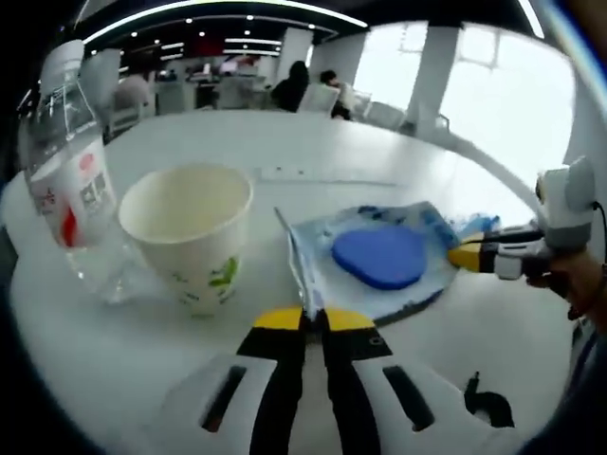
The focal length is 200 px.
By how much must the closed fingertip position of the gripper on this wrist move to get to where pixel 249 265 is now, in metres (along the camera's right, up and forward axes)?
(-0.046, 0.016, 0.028)

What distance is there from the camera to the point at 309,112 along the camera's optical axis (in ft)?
5.861

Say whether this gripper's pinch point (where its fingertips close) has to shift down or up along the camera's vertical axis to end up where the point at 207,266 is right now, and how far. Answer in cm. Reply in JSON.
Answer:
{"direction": "up", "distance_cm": 3.1}

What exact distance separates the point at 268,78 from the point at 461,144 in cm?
471.3

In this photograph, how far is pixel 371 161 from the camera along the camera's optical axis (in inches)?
16.42

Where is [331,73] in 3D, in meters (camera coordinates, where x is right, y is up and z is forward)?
(0.256, 1.908, 2.044)

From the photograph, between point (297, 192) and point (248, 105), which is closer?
point (297, 192)

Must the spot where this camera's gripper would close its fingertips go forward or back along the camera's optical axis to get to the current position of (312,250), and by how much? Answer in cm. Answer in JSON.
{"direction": "forward", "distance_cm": 4.3}

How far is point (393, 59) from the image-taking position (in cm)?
236.6

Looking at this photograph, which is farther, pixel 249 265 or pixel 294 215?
pixel 294 215

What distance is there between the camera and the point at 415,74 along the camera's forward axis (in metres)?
2.034

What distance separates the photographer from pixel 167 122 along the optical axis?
0.480 meters

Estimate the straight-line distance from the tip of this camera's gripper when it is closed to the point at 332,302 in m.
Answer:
0.019

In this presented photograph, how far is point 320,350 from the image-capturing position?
0.110 m

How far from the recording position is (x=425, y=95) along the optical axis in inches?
79.44

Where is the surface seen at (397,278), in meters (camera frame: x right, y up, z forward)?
(0.071, -0.045, 0.150)

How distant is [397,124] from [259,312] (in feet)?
8.286

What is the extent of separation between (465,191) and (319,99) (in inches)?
67.92

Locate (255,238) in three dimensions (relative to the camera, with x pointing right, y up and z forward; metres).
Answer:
(-0.051, -0.014, 0.177)

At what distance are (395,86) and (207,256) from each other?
3.613 meters

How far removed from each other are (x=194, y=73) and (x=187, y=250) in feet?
9.935

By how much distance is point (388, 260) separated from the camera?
16.5cm

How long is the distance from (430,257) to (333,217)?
114 mm

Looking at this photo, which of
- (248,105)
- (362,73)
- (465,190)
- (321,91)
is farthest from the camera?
(362,73)

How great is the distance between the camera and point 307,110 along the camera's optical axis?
1.763 meters

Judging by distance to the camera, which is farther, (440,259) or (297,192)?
(297,192)

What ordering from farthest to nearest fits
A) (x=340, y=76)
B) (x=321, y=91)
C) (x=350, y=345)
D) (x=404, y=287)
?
(x=340, y=76)
(x=321, y=91)
(x=404, y=287)
(x=350, y=345)
